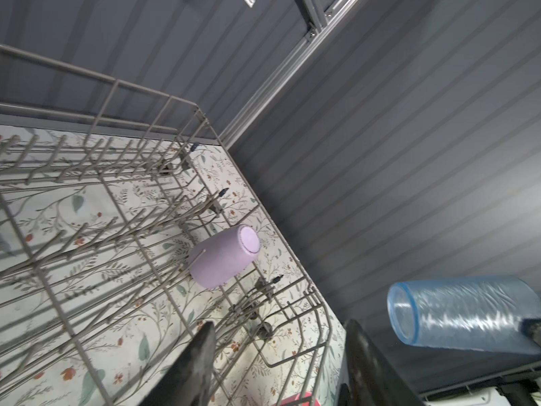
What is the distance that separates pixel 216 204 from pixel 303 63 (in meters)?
0.506

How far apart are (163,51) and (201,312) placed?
1.494ft

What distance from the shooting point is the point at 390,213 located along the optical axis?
643 millimetres

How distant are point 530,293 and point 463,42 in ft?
1.814

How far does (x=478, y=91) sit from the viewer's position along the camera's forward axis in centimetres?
51.9

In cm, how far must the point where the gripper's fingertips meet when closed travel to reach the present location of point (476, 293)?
28.9

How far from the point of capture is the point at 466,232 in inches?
22.48

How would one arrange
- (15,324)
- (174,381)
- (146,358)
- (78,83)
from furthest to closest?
(78,83) → (146,358) → (15,324) → (174,381)

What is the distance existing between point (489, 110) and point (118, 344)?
32.80 inches

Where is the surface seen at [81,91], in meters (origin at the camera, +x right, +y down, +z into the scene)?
(-0.330, -0.182, 0.411)

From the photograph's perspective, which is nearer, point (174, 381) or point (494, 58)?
point (174, 381)

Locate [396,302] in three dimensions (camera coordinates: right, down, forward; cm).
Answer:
(16.1, 11.9, 28.4)

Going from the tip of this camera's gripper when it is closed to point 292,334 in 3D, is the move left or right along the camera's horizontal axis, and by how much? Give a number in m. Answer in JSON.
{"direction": "right", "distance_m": 0.048}

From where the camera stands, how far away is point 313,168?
2.365 ft

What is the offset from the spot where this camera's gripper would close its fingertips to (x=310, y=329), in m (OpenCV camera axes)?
(0.102, 0.257, 0.493)

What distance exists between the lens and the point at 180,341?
1.148ft

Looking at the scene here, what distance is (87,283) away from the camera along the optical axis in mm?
309

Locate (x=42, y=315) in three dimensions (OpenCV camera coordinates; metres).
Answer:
(-0.252, 0.117, 0.263)

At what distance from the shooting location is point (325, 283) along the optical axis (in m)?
0.765

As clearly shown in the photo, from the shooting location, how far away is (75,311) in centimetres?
28.5

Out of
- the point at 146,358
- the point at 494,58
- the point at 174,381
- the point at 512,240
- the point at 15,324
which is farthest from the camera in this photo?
the point at 512,240

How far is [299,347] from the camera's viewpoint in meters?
0.522

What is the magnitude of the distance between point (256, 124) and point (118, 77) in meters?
0.427

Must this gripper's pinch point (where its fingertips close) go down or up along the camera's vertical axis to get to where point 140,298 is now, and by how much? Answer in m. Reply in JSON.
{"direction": "down", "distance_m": 0.069}

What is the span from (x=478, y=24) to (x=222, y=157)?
0.723 metres

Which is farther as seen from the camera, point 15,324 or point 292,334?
point 292,334

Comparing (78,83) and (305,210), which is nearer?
(78,83)
